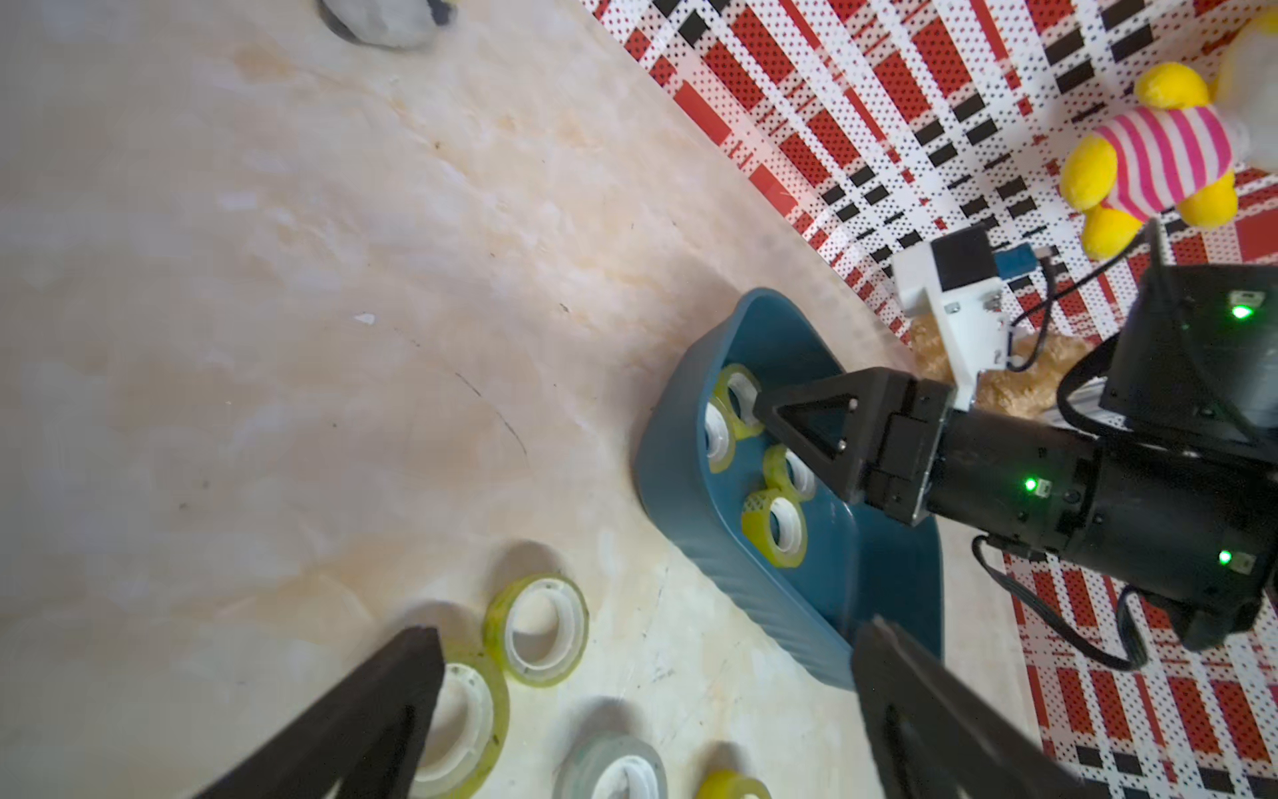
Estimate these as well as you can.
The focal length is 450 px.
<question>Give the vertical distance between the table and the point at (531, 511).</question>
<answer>Relative to the table, the height of the point at (531, 511) is 0mm.</answer>
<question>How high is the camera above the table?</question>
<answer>The camera is 198mm above the table.</answer>
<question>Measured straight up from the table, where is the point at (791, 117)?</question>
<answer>Relative to the table, the height of the point at (791, 117) is 48mm.</answer>
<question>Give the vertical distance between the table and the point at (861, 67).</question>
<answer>The point at (861, 67) is 116mm above the table.</answer>
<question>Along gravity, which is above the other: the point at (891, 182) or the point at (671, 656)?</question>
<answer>Of the point at (891, 182) and the point at (671, 656), the point at (891, 182) is higher.</answer>
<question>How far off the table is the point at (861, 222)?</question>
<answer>Measured up from the table, the point at (861, 222) is at 37mm.</answer>
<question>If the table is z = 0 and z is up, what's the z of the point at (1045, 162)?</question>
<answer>Relative to the table, the height of the point at (1045, 162) is 199mm.</answer>
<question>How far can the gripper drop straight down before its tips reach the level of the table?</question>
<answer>The fingertips are 115mm off the table.</answer>
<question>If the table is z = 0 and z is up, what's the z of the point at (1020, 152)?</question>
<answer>Measured up from the table, the point at (1020, 152) is at 186mm.</answer>
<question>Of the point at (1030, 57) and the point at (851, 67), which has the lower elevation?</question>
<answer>Of the point at (1030, 57) and the point at (851, 67), the point at (851, 67) is lower.</answer>
